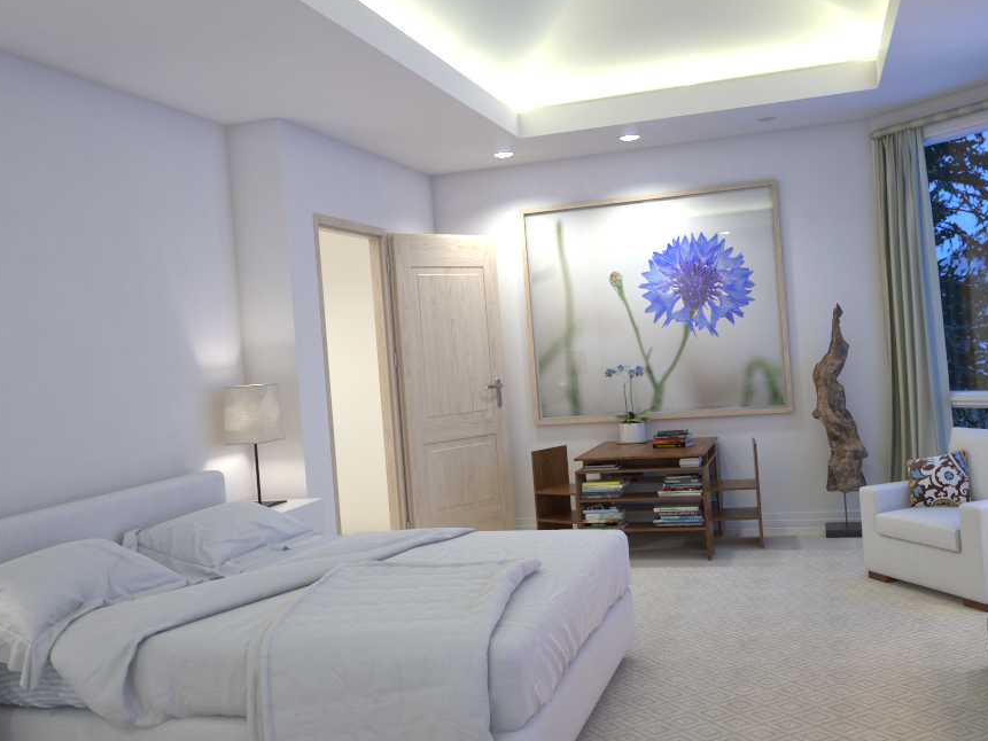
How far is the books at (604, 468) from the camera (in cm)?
593.2
